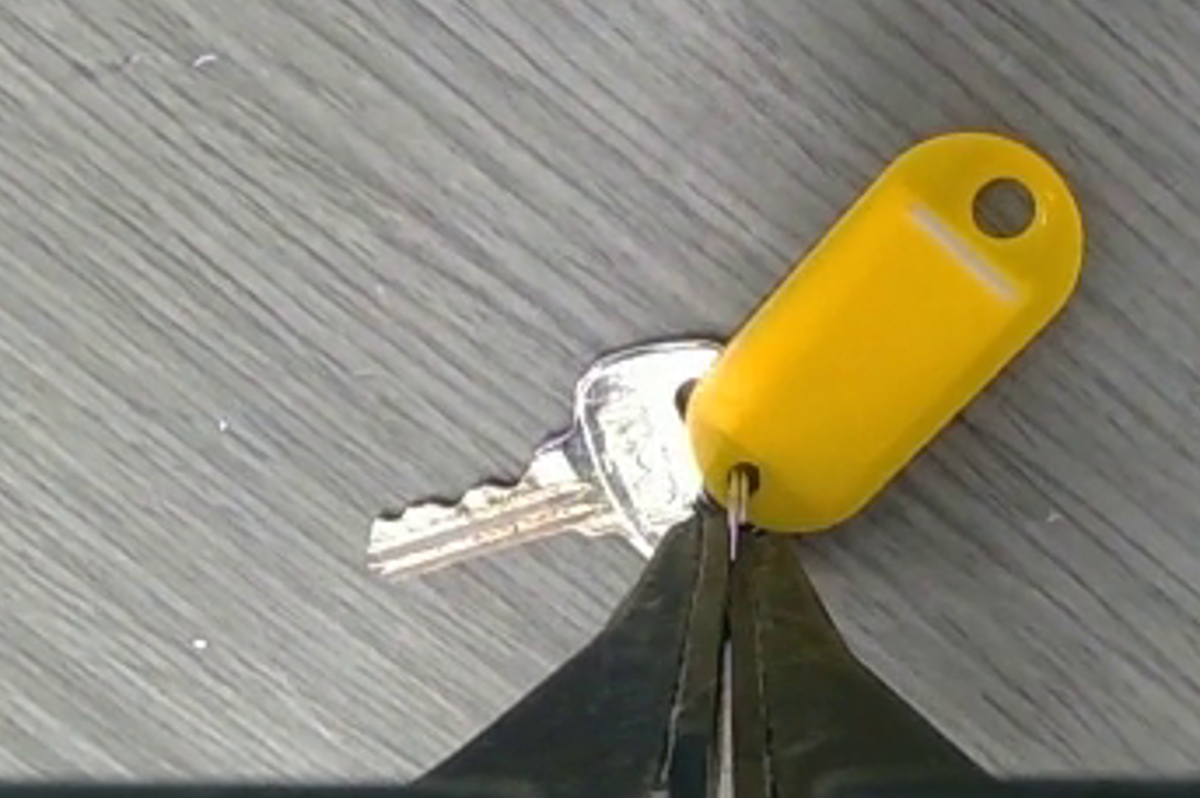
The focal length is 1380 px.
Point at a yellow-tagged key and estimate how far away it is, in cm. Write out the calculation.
Location: (949, 264)
Edges: (807, 257), (961, 405)
Apparent size = sqrt((961 - 807)^2 + (405 - 257)^2) = 214 px
Physical size: about 2.1 cm
Depth = focal length * physical size / apparent size = 1380 * 2.1 / 214 = 13.5 cm
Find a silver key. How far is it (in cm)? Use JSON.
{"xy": [617, 474], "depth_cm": 15.2}
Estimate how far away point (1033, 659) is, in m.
0.153
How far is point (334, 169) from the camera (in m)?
0.145
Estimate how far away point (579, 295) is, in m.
0.146
